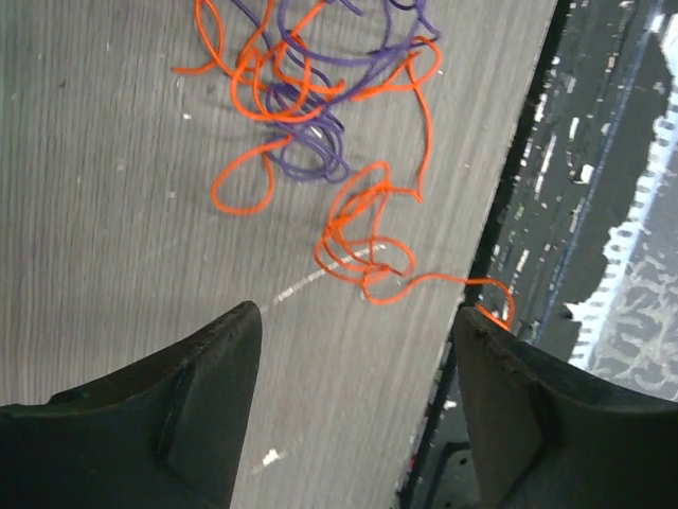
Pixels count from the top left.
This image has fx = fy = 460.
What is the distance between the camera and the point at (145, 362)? around 9.8 cm
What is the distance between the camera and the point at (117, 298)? around 21.4 cm
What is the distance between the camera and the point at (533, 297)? around 30.6 cm
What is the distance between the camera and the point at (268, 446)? around 27.3 cm
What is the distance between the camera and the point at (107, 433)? around 6.2 cm
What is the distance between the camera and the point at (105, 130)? around 19.0 cm
